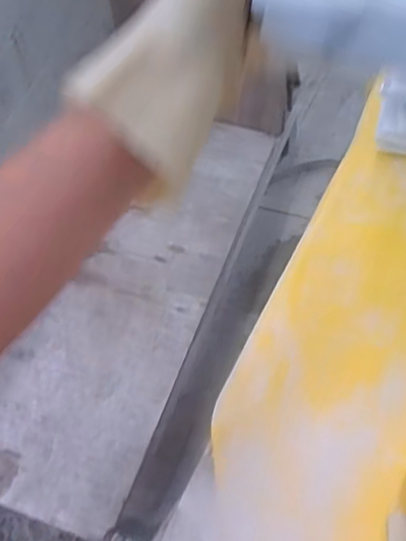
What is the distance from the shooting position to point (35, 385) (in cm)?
119.7

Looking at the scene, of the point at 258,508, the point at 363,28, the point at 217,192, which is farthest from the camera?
the point at 217,192

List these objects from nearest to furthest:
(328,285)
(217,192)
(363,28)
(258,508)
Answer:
(363,28) < (258,508) < (328,285) < (217,192)

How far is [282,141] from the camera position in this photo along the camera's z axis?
1486mm

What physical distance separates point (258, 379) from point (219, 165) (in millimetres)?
913

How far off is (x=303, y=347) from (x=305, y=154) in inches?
45.70

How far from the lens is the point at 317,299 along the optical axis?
0.596 m

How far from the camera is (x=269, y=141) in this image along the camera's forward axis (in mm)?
1442

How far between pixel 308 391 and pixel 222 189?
0.861 metres

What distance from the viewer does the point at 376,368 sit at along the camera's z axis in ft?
1.807

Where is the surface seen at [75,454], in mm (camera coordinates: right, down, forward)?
(-244, 358, 1115)

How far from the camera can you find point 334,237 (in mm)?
620

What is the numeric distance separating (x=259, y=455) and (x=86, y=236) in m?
0.323

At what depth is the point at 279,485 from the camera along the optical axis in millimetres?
519

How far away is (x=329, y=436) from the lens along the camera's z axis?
531 mm

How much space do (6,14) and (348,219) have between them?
0.802 m

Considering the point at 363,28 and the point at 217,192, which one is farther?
the point at 217,192

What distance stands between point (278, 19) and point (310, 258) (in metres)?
0.354

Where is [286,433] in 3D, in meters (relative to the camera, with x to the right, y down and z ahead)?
(0.082, 0.158, 0.541)

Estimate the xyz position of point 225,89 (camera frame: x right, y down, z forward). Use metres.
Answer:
(0.059, -0.447, 1.399)

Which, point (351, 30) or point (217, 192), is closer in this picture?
point (351, 30)

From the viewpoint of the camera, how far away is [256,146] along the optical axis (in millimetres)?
1428

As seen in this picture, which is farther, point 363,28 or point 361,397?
point 361,397
